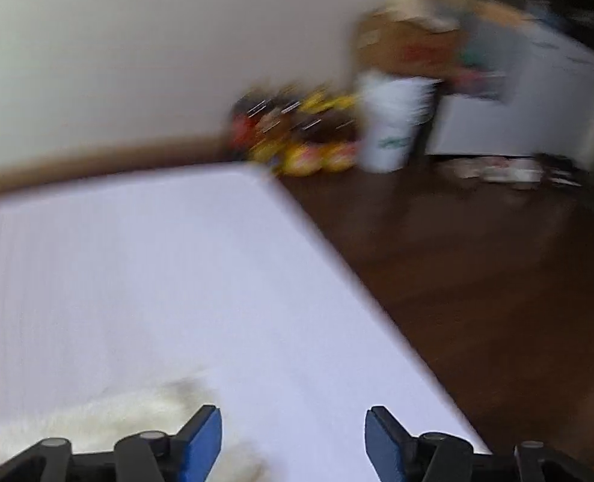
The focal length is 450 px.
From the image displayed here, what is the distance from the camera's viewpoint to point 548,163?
93.80 inches

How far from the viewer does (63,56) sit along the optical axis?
1.357m

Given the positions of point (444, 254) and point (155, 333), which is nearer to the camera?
point (155, 333)

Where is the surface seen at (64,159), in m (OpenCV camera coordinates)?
(-0.905, -0.350, 1.580)

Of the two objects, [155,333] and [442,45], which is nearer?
[155,333]

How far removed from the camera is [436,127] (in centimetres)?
193.9

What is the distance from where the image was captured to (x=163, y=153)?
178.3cm

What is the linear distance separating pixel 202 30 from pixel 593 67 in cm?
223.2

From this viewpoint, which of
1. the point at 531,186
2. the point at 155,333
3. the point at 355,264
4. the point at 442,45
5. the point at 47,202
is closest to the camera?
the point at 155,333

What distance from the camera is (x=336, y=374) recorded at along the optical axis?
0.221 meters

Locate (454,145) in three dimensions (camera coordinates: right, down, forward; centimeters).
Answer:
(75.9, -48.2, 205.8)

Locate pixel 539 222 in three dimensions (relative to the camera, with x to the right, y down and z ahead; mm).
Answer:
(1182, -131, 1969)

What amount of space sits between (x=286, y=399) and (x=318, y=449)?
0.030 m

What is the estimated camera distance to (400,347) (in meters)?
0.244

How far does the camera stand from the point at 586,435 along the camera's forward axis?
0.969 metres

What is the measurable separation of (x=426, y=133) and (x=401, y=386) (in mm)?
1931

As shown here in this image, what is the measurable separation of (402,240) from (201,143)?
0.921 metres

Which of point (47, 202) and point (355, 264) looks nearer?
point (47, 202)

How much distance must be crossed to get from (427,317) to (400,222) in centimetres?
49.9

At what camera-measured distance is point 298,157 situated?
176.0cm

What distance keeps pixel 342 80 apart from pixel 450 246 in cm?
91.8

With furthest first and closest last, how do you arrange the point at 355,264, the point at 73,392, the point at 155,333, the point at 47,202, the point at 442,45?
the point at 442,45 → the point at 355,264 → the point at 47,202 → the point at 155,333 → the point at 73,392

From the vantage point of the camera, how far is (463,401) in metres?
1.035
